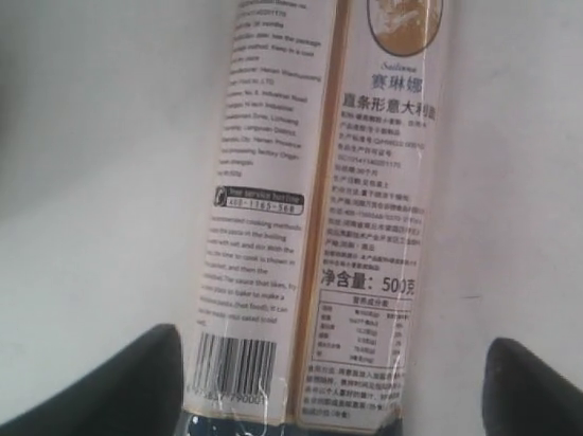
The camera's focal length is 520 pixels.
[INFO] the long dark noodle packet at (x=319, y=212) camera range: 19.8 centimeters
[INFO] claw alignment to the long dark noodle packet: Left by 0.5 centimeters / up by 1.0 centimeters
